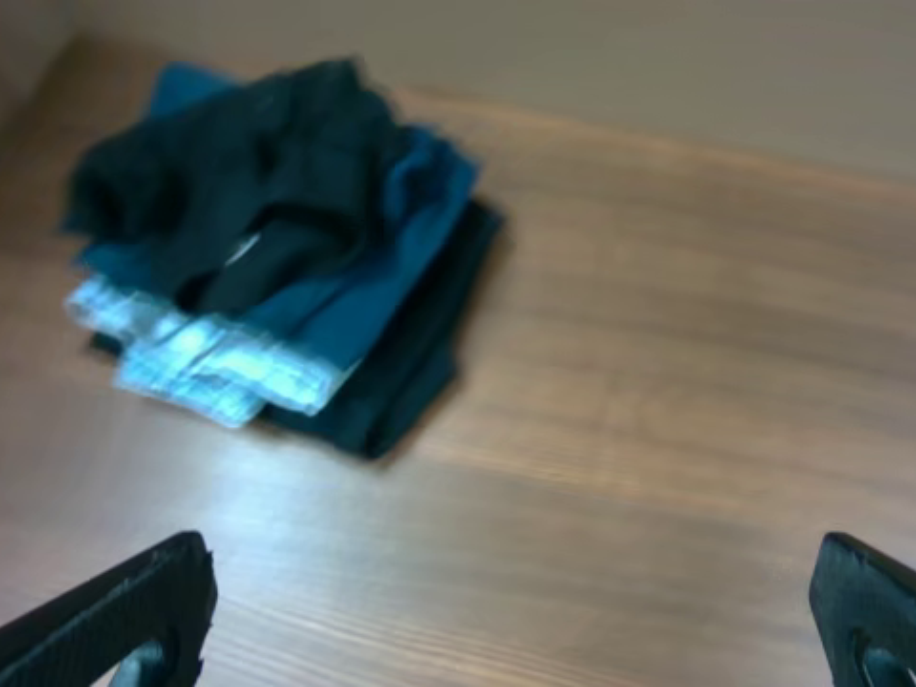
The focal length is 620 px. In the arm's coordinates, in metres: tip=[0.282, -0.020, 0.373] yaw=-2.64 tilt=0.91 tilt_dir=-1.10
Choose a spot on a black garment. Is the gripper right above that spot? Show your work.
Black garment: at (264, 163)
Spot straight below the gripper: (491, 625)
Gap right in the picture: about -0.171 m
Gap up in the picture: about 0.292 m
Picture right, in the arm's axes = (cos(yaw), sin(yaw)) = (cos(-2.64), sin(-2.64)) = (-0.877, -0.481)
Picture up, in the arm's axes = (-sin(yaw), cos(yaw)) = (0.481, -0.877)
Move = gap right * picture right + gap up * picture up = -0.171 * (-0.877, -0.481) + 0.292 * (0.481, -0.877) = (0.290, -0.174) m
Goal = tip + move = (0.282, -0.020) + (0.290, -0.174) = (0.572, -0.194) m
Length of the move = sqrt(0.290^2 + (-0.174)^2) = 0.338 m
Lined up (within 0.02 m)? 0.338 >= 0.02, so no
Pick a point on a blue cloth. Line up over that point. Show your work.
Blue cloth: at (329, 313)
Spot straight below the gripper: (491, 625)
Gap right in the picture: about -0.122 m
Gap up in the picture: about 0.198 m
Picture right, in the arm's axes = (cos(yaw), sin(yaw)) = (cos(-2.64), sin(-2.64)) = (-0.877, -0.481)
Picture up, in the arm's axes = (-sin(yaw), cos(yaw)) = (0.481, -0.877)
Move = gap right * picture right + gap up * picture up = -0.122 * (-0.877, -0.481) + 0.198 * (0.481, -0.877) = (0.202, -0.115) m
Goal = tip + move = (0.282, -0.020) + (0.202, -0.115) = (0.484, -0.135) m
Length of the move = sqrt(0.202^2 + (-0.115)^2) = 0.232 m
Lined up to begin with (within 0.02 m)? 0.232 >= 0.02, so no
